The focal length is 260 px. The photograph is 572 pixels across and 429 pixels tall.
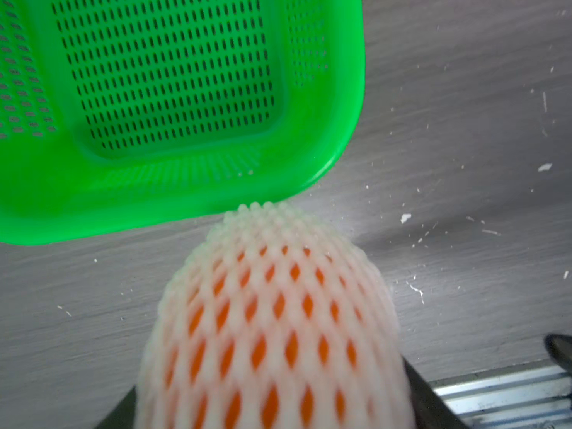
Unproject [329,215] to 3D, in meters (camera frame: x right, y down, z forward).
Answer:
(0.041, 0.001, 0.254)

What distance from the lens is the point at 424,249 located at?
0.879 feet

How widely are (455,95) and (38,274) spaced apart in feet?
1.415

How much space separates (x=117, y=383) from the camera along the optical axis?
29.0 cm

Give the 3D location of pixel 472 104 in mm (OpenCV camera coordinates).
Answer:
(166, -92, 236)

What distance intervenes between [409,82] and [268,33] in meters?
0.128

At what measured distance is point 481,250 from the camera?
0.271 metres

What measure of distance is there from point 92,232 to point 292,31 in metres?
0.185

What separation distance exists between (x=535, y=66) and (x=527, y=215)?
0.127 meters

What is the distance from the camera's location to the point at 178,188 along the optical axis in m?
0.157

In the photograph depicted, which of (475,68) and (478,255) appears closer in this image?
(475,68)

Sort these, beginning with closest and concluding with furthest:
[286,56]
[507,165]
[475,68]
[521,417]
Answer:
[286,56], [475,68], [507,165], [521,417]

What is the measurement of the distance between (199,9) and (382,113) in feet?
0.570

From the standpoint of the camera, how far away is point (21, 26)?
0.613ft

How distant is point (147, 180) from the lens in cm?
18.1

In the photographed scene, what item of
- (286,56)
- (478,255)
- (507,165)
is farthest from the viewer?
(478,255)

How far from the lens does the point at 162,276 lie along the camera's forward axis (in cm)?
26.1

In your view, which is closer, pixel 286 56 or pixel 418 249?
pixel 286 56

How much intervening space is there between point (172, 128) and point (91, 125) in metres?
0.072

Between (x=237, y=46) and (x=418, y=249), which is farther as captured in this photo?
(x=418, y=249)

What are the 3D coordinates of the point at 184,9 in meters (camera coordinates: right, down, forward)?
(-0.082, -0.154, 0.199)

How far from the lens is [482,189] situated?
0.838ft

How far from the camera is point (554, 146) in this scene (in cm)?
24.9
